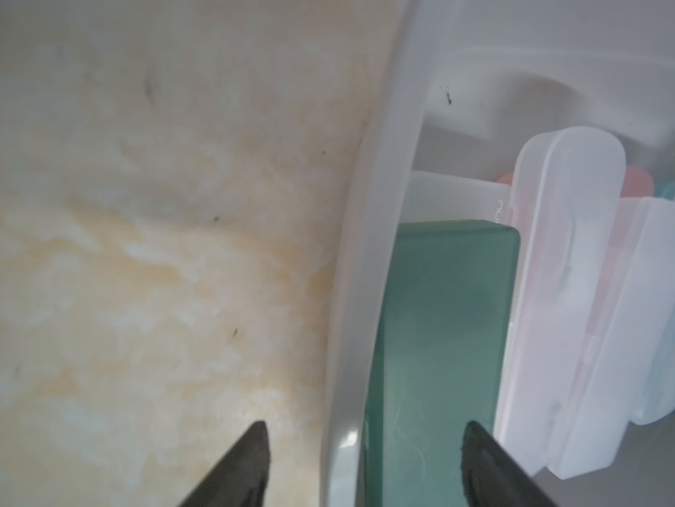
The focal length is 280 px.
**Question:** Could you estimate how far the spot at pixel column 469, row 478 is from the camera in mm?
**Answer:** 79mm

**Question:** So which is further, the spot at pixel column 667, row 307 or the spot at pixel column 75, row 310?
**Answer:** the spot at pixel column 667, row 307

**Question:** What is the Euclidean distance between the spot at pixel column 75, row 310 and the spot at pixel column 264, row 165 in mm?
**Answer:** 102mm

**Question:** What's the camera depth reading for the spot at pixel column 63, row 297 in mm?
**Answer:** 129mm

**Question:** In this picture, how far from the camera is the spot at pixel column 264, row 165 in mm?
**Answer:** 140mm

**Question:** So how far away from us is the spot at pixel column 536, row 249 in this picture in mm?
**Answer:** 143mm

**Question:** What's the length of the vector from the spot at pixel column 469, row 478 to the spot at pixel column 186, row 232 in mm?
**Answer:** 142mm

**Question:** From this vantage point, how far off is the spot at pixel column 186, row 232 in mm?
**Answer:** 137mm

